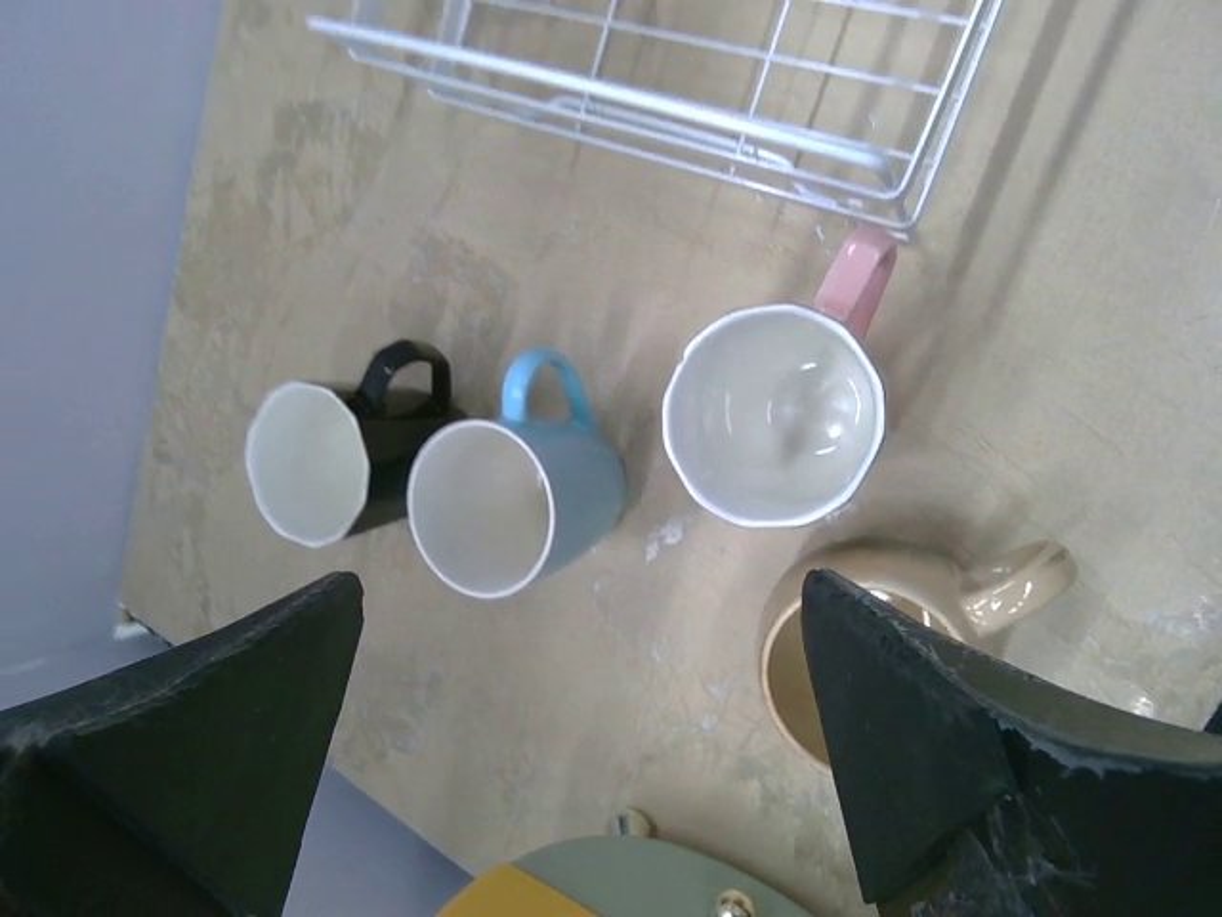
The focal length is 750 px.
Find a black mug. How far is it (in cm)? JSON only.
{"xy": [333, 449], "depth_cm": 37.0}
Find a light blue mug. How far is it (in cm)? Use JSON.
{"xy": [516, 495], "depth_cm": 42.6}
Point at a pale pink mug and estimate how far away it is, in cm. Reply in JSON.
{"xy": [774, 409], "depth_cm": 37.8}
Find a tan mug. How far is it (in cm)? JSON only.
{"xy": [990, 597], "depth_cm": 28.3}
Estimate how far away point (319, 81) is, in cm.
48.7
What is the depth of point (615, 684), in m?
0.443
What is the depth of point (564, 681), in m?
0.458
